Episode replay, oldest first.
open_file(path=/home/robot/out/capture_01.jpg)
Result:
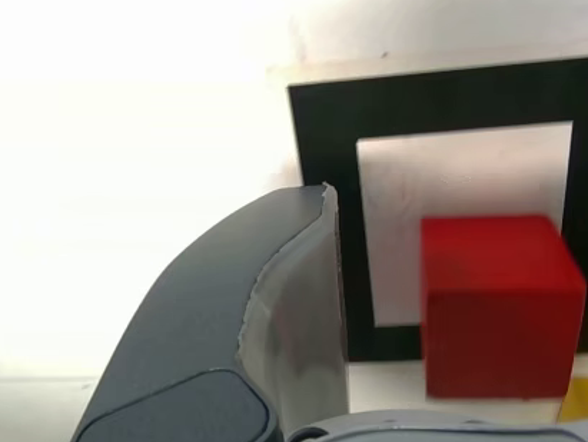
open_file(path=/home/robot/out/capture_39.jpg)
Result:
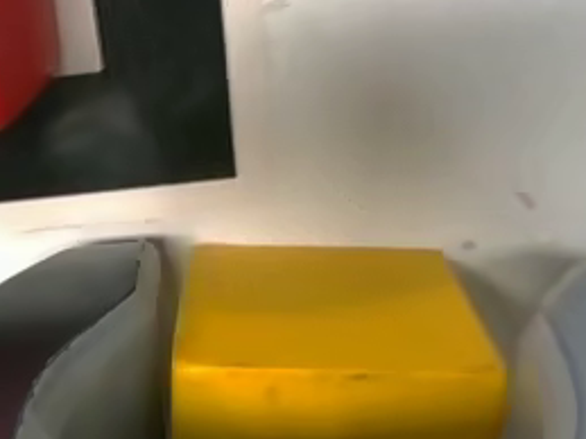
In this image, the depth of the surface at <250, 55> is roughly 13cm.
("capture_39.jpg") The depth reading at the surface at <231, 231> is 14cm.
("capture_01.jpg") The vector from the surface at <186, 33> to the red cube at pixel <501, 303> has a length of 11cm.
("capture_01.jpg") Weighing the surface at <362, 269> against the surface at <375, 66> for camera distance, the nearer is the surface at <375, 66>.
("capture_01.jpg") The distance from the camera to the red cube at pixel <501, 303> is 14cm.
